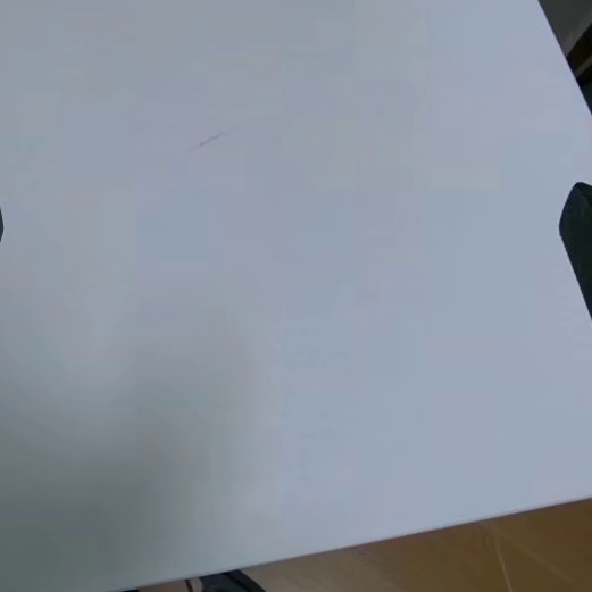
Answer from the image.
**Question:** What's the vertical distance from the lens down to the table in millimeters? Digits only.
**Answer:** 300

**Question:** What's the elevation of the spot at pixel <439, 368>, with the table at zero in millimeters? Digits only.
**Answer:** 0

